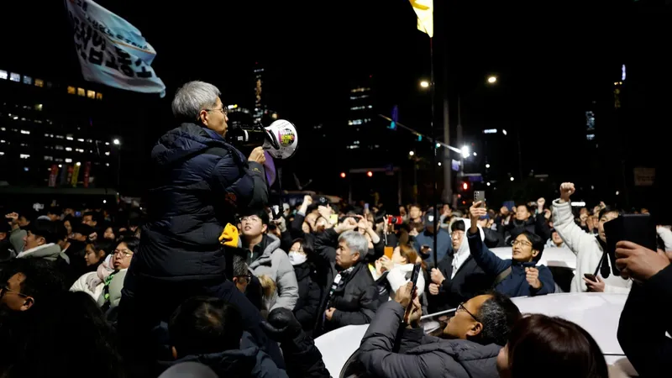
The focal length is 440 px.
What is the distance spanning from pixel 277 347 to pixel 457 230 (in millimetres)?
4174

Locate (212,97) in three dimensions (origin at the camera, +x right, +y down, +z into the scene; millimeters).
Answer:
(-814, -603, 2941)

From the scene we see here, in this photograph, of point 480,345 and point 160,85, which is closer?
point 480,345

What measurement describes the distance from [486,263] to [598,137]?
52928 mm

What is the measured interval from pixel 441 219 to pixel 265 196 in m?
8.94

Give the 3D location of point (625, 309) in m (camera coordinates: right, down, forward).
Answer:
(1.22, 0.51, 1.88)

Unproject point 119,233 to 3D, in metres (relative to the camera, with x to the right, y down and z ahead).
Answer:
(-4.71, 0.96, 9.69)

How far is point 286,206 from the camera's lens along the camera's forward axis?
49.4ft

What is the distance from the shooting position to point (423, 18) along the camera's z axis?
7.10 metres

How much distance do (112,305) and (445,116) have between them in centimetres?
1194

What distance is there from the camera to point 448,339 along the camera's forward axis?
9.32 feet

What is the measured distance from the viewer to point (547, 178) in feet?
140

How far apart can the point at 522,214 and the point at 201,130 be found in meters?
9.55

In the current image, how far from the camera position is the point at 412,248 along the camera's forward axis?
21.9ft

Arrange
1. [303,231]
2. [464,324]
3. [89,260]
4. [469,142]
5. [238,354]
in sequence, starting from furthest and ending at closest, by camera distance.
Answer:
1. [469,142]
2. [303,231]
3. [89,260]
4. [464,324]
5. [238,354]

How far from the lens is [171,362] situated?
2.54 meters

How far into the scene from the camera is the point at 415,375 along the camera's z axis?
8.04ft

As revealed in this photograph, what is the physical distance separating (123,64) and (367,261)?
6238 millimetres

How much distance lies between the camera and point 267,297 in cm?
471

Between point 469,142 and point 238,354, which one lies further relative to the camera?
point 469,142

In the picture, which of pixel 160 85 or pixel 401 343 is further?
pixel 160 85

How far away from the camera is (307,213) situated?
30.3ft

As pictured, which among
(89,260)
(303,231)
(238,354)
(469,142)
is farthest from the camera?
(469,142)
